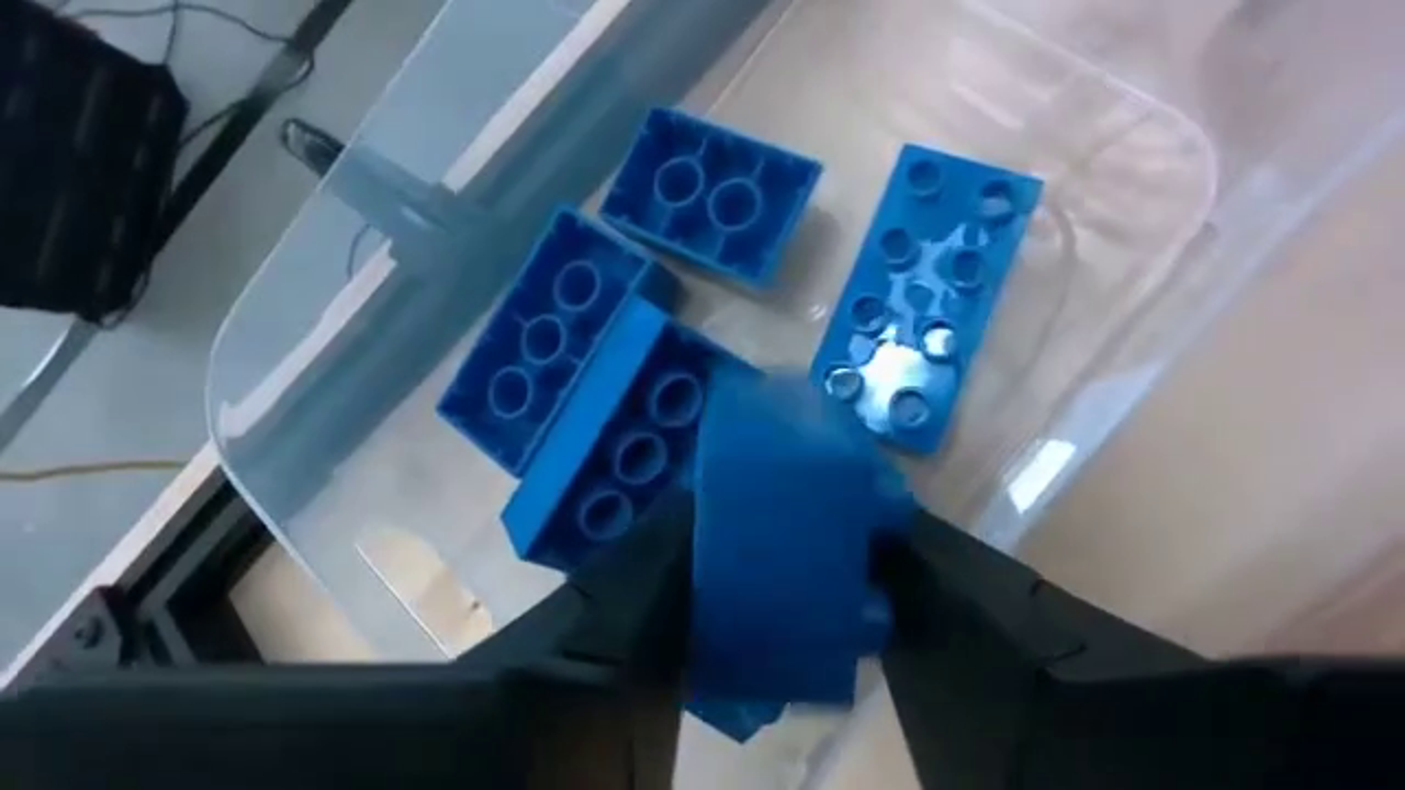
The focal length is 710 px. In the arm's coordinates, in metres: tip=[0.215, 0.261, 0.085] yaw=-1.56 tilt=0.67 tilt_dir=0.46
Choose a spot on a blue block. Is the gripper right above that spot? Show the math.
Blue block: pixel (773, 551)
Where the gripper would land: (774, 524)
Offset right in the picture ≈ 0.006 m
Offset up in the picture ≈ -0.005 m
Picture right, in the arm's axes = (cos(yaw), sin(yaw)) = (cos(-1.56), sin(-1.56)) = (0.011, -1.000)
Picture up, in the arm's axes = (-sin(yaw), cos(yaw)) = (1.000, 0.011)
Move = offset right * picture right + offset up * picture up = 0.006 * (0.011, -1.000) + (-0.005) * (1.000, 0.011) = (-0.005, -0.006) m
New position = tip + move = (0.215, 0.261) + (-0.005, -0.006) = (0.210, 0.255) m
Length of the move = sqrt((-0.005)^2 + (-0.006)^2) = 0.008 m
Lined up (within 0.02 m)? 0.008 < 0.02, so yes
